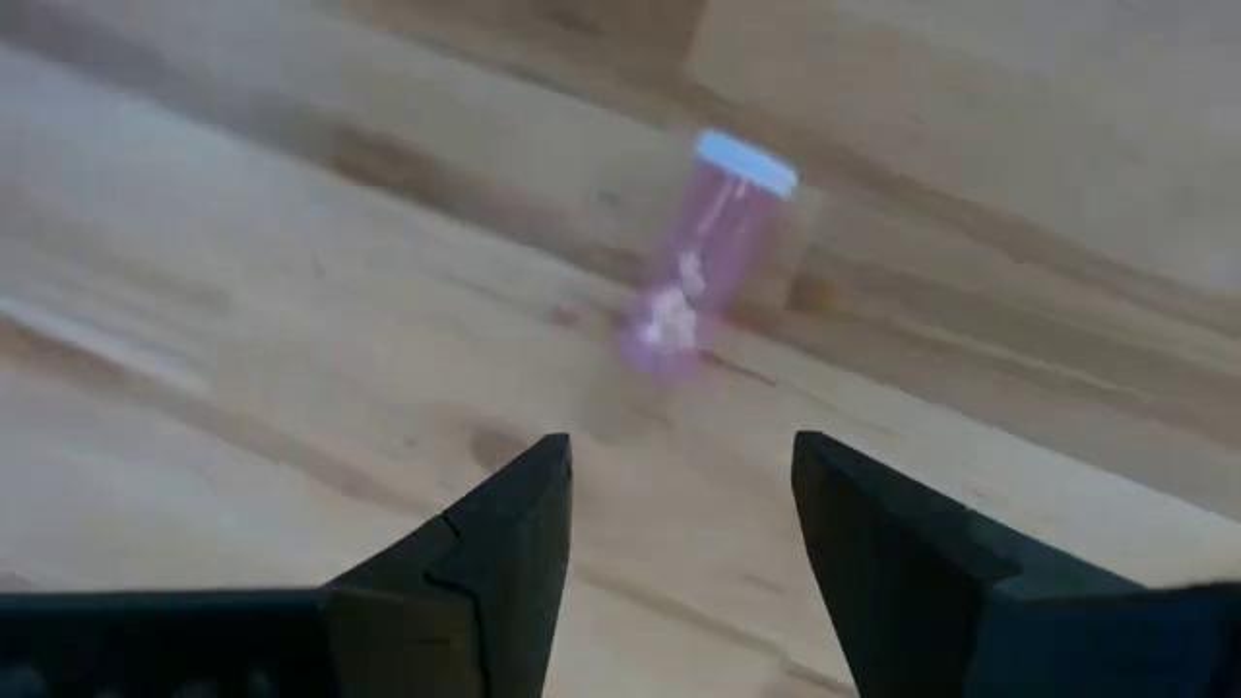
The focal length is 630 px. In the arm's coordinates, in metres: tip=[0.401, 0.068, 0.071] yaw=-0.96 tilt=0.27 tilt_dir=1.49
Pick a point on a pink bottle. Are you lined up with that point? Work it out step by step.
Pink bottle: at (743, 183)
Spot straight below the gripper: (724, 368)
Offset right in the image ≈ 0.004 m
Offset up in the image ≈ 0.051 m
Image right, in the arm's axes = (cos(yaw), sin(yaw)) = (cos(-0.96), sin(-0.96)) = (0.574, -0.819)
Image up, in the arm's axes = (-sin(yaw), cos(yaw)) = (0.819, 0.574)
Move = offset right × image right + offset up × image up = 0.004 × (0.574, -0.819) + 0.051 × (0.819, 0.574) = (0.044, 0.026) m
Goal = tip + move = (0.401, 0.068) + (0.044, 0.026) = (0.445, 0.094) m
Length of the move = √(0.044² + 0.026²) = 0.051 m
Lined up (within 0.02 m)? 0.051 ≥ 0.02, so no
